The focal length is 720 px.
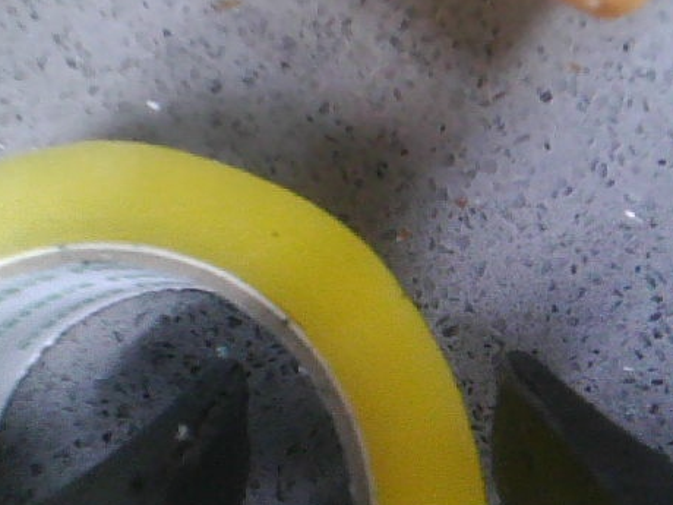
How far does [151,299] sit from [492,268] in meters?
0.070

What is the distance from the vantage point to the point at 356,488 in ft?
0.325

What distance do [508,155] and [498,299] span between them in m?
0.031

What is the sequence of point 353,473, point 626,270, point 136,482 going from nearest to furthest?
1. point 136,482
2. point 353,473
3. point 626,270

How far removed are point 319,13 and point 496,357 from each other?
0.082 metres

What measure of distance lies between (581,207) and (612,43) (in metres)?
0.037

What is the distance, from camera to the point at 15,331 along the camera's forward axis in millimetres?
132

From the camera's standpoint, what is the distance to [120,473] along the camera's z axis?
78mm

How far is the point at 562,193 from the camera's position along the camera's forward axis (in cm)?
15.0

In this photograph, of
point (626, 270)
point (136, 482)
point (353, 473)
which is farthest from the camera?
point (626, 270)

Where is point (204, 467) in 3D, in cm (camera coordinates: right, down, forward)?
(-1.6, 2.5, 8.7)

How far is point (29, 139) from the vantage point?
15.7cm

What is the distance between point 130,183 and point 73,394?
6.3 cm

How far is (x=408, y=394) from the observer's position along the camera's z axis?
99mm

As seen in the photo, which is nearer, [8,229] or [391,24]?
[8,229]

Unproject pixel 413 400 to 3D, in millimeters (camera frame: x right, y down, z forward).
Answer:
(11, 20, 99)

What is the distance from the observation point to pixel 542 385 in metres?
0.099

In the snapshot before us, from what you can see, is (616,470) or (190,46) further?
(190,46)

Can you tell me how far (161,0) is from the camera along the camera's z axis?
6.26 inches

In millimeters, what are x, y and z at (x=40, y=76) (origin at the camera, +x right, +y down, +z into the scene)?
(-64, -38, 158)

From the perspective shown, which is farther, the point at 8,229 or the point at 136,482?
the point at 8,229

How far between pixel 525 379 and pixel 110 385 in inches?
3.43

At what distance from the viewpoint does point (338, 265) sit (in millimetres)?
102
